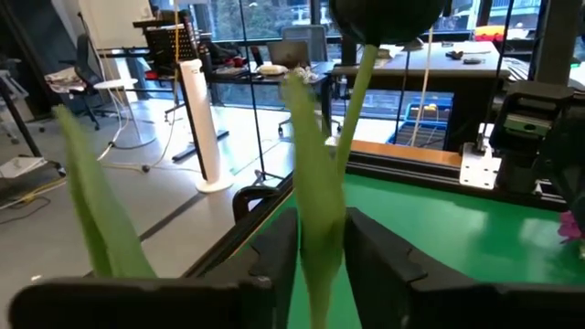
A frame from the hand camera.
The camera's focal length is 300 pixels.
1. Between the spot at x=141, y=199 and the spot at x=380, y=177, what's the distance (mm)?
Roughly 2053 millimetres.
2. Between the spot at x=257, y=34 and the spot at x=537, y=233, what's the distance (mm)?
Roughly 3344 millimetres.
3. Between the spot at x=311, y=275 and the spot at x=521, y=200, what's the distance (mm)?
Roughly 546 millimetres.
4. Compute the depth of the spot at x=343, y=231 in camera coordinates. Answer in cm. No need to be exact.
Roughly 10 centimetres.
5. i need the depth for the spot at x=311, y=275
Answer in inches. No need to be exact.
Roughly 4 inches.
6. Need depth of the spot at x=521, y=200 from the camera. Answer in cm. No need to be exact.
Roughly 50 centimetres.
